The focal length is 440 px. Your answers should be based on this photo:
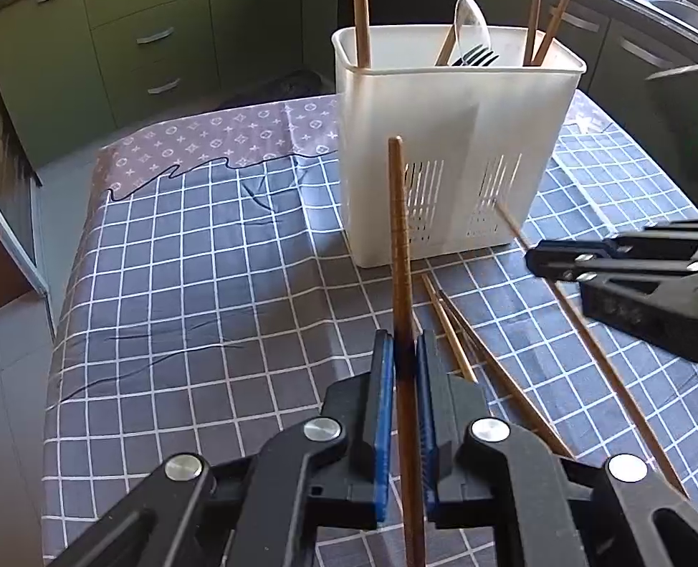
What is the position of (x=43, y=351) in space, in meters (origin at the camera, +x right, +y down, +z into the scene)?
(-0.898, 0.221, 1.055)

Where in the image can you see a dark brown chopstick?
[400,254]

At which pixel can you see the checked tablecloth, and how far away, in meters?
[203, 284], 0.315 meters

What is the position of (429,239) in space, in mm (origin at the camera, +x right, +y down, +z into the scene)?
(57, -31, 306)

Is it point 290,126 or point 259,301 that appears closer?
point 259,301

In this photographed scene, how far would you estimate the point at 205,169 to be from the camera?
1.293 feet

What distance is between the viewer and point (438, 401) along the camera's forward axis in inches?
3.69

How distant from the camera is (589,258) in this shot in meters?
0.201

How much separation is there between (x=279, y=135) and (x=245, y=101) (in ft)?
4.892

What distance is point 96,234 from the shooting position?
346mm

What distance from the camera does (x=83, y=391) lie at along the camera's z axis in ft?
0.851

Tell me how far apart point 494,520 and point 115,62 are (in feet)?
5.784

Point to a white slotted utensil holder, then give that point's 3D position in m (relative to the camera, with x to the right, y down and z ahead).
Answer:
(457,140), at (0.061, -0.081, 0.236)

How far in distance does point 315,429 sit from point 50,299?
1434 millimetres

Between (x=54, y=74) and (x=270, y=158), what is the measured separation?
142.3cm

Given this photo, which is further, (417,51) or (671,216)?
(671,216)

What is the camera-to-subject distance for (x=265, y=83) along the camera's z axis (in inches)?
70.98

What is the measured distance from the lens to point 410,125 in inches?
8.73

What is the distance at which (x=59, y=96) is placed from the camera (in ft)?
4.189

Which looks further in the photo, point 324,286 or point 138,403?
point 324,286
